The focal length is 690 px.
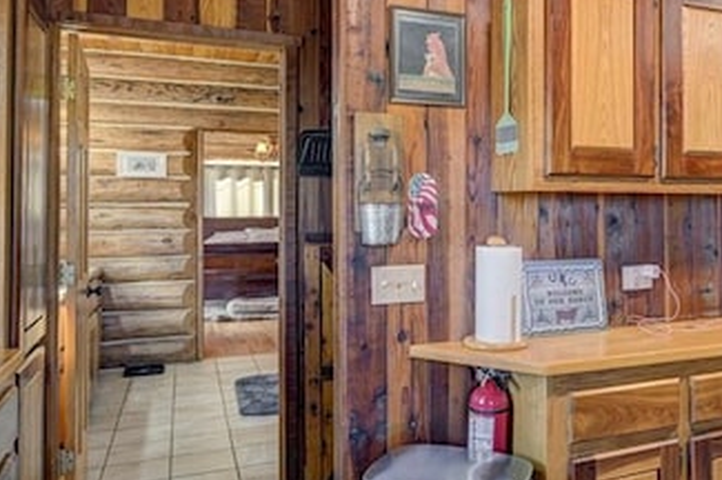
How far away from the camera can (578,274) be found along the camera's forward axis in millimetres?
2428

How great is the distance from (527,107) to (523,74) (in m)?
0.11

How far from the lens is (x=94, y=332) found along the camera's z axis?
586 centimetres

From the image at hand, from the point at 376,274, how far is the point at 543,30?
94 centimetres

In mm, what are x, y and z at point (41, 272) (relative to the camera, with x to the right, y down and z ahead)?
(-1199, 109, 2980)

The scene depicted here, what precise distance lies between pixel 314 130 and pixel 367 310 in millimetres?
1282

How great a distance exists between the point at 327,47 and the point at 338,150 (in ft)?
3.94

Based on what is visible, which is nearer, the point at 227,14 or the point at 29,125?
the point at 29,125

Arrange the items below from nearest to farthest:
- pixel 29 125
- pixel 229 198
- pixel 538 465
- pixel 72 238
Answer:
pixel 538 465 → pixel 29 125 → pixel 72 238 → pixel 229 198

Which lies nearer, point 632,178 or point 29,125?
point 632,178

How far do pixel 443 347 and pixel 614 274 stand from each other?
0.76 m

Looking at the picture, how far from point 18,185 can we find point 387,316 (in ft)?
4.13

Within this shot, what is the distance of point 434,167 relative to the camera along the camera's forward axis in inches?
90.5

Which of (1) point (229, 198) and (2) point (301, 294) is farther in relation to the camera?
(1) point (229, 198)

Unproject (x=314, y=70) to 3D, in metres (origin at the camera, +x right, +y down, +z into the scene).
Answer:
(-0.20, -0.80, 3.28)

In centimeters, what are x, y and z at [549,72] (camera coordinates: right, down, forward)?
(59, -53, 207)

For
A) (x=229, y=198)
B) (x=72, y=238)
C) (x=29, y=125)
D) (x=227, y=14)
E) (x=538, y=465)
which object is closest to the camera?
(x=538, y=465)

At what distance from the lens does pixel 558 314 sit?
239 centimetres

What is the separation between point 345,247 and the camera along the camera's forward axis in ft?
7.43

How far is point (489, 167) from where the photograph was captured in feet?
7.67

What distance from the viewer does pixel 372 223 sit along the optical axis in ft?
7.22

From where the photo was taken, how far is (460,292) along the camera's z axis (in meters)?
2.35

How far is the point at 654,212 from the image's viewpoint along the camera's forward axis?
8.32 feet
